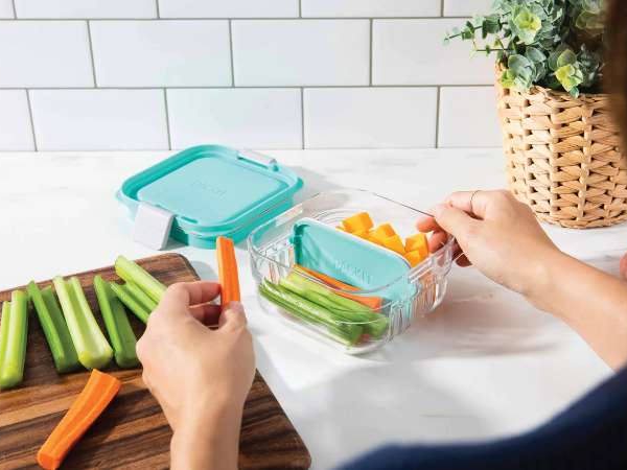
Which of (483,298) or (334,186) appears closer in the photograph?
(483,298)

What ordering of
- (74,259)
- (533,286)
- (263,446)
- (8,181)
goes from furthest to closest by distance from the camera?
(8,181) > (74,259) > (533,286) > (263,446)

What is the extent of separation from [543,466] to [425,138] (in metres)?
0.88

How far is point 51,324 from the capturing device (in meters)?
0.81

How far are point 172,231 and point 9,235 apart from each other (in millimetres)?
217

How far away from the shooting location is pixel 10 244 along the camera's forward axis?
102 cm

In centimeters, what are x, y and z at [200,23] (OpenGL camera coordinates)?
(-17, 31, -118)

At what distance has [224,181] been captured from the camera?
109cm

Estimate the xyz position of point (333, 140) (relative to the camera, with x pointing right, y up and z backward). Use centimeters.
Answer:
(3, 15, -126)

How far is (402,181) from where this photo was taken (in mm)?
1164

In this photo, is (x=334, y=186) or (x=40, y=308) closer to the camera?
(x=40, y=308)

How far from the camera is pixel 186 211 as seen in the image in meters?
1.03

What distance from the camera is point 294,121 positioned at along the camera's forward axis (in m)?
1.24

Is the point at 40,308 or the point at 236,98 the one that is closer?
the point at 40,308

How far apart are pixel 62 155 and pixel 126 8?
26cm

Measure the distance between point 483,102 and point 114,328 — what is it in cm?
69

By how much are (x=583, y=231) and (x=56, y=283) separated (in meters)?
0.63

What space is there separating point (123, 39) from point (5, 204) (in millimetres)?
294

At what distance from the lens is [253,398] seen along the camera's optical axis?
2.37ft

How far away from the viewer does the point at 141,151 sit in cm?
127

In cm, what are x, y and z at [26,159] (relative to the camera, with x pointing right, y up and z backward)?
(-44, 12, -125)

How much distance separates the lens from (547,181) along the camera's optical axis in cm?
96

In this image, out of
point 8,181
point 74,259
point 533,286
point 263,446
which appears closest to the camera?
point 263,446
